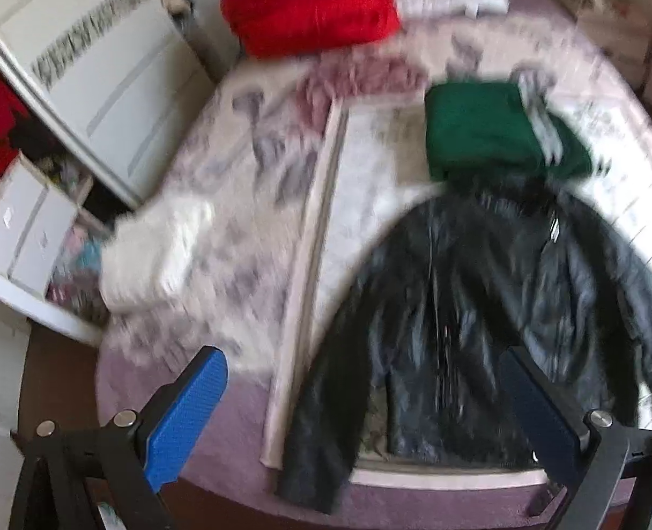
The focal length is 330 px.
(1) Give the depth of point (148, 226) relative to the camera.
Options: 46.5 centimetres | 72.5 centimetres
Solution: 72.5 centimetres
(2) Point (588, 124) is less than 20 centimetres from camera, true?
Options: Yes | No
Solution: No
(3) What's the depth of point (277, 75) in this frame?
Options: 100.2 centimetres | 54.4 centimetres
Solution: 100.2 centimetres
